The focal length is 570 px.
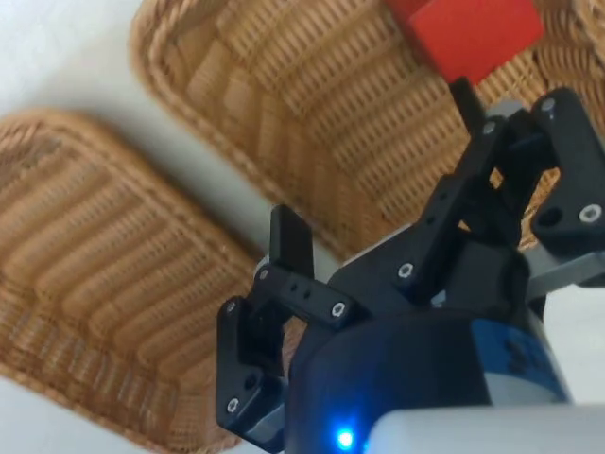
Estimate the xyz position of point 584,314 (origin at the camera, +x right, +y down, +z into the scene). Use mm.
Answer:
(240, 66, 497)

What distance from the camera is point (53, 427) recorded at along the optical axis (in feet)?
1.79

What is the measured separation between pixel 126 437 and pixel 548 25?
407 millimetres

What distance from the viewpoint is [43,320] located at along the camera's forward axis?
1.386 ft

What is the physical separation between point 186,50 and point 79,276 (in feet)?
0.68

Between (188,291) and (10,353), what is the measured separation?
0.412 feet

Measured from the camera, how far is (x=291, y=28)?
1.022 ft

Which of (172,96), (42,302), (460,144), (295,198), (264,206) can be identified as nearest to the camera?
(172,96)

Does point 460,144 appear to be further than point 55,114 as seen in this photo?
Yes

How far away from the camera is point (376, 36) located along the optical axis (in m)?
0.32

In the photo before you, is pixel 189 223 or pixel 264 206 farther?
pixel 264 206

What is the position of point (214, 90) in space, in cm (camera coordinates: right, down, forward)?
(-4.6, -7.5, 29.7)

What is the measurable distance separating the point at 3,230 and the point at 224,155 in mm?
185

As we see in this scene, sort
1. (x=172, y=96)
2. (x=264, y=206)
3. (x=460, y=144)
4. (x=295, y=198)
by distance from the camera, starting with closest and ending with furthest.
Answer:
(x=172, y=96) → (x=295, y=198) → (x=460, y=144) → (x=264, y=206)

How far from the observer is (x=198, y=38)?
0.29 metres

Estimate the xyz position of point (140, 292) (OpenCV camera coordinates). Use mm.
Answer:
(-122, 41, 430)

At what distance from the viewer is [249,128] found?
1.012 ft

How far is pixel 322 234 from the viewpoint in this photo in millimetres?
334

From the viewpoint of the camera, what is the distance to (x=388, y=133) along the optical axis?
35.5cm

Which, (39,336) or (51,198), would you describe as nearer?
(51,198)

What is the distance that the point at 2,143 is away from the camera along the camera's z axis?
284 mm

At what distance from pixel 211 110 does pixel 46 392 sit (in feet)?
0.83

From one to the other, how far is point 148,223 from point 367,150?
0.506 ft
